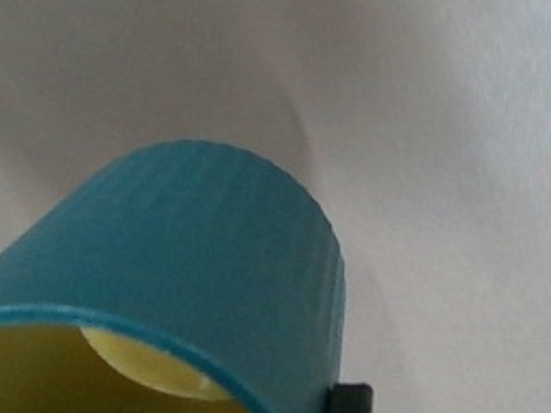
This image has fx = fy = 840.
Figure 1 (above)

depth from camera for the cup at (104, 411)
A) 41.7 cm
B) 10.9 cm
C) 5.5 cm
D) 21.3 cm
D

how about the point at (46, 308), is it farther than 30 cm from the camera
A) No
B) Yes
A

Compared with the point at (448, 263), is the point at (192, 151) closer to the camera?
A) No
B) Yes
B

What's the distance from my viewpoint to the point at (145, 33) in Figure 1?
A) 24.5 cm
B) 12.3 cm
A

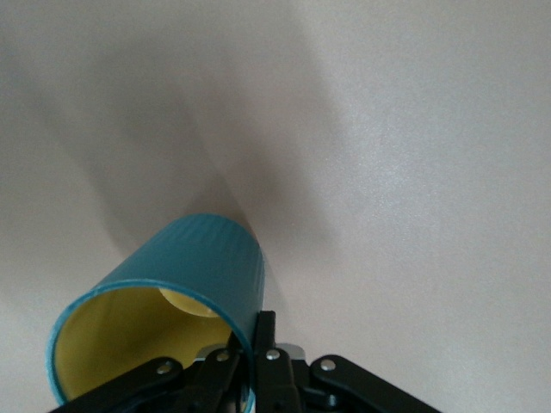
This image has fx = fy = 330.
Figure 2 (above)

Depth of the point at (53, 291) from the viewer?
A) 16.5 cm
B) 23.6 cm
B

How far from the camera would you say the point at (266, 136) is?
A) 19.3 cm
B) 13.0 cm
A

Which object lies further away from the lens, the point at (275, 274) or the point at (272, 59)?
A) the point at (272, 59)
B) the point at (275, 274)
B

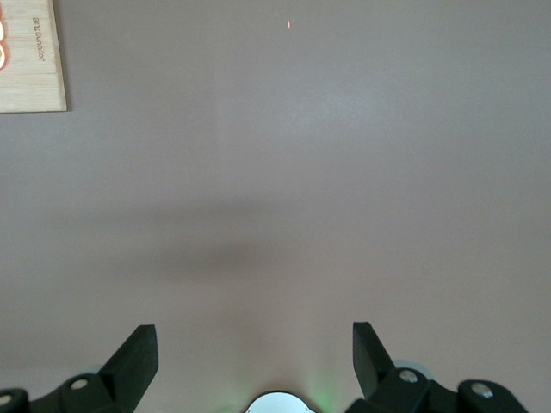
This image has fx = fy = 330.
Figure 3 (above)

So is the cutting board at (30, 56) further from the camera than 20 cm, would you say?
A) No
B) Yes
B

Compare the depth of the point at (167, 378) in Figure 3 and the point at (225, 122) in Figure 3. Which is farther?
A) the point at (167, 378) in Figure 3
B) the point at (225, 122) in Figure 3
A

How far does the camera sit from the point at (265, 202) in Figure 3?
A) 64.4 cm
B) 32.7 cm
A

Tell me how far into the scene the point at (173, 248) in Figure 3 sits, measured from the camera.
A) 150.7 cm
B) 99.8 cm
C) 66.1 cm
C

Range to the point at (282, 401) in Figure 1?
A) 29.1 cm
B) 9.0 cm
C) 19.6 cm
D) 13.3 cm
D

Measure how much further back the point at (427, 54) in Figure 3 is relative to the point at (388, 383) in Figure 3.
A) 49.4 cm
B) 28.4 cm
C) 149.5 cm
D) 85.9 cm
A

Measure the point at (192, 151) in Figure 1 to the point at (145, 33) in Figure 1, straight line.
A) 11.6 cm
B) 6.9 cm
B

